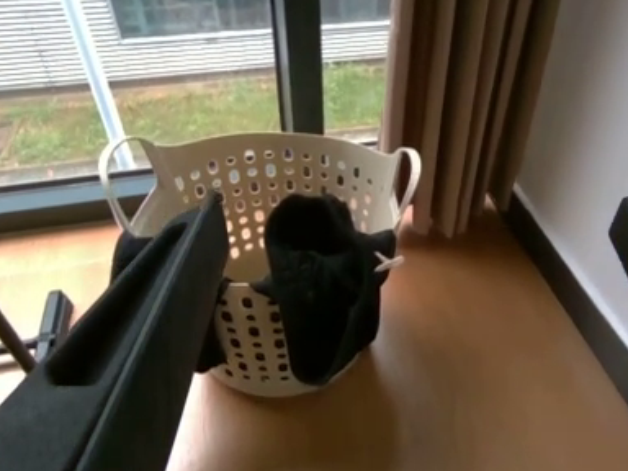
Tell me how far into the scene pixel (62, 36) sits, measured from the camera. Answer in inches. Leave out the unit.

44.9

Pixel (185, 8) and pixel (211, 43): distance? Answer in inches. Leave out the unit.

3.1

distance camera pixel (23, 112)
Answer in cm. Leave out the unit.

123.6

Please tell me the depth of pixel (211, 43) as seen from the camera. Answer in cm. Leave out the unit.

113.0

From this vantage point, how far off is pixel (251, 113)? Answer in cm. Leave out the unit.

121.8

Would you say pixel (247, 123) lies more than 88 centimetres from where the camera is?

yes

